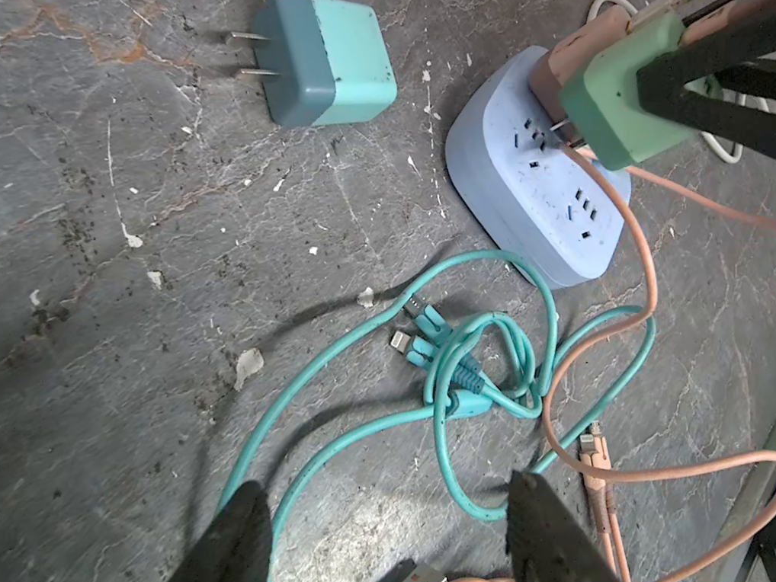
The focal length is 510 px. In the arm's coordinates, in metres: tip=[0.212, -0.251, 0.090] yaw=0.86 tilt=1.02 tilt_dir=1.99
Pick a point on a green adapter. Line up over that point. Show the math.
Green adapter: at (624, 133)
Going straight down, the gripper lands at: (391, 515)
Gap right in the picture ~ 0.107 m
Gap up in the picture ~ 0.116 m
Picture right, in the arm's axes = (cos(yaw), sin(yaw)) = (cos(0.86), sin(0.86)) = (0.652, 0.758)
Picture up, in the arm's axes = (-sin(yaw), cos(yaw)) = (-0.758, 0.652)
Move = gap right * picture right + gap up * picture up = 0.107 * (0.652, 0.758) + 0.116 * (-0.758, 0.652) = (-0.018, 0.157) m
New position = tip + move = (0.212, -0.251) + (-0.018, 0.157) = (0.194, -0.094) m
Distance to move = sqrt((-0.018)**2 + 0.157**2) = 0.158 m
Lined up to begin with (within 0.02 m)? 0.158 >= 0.02, so no
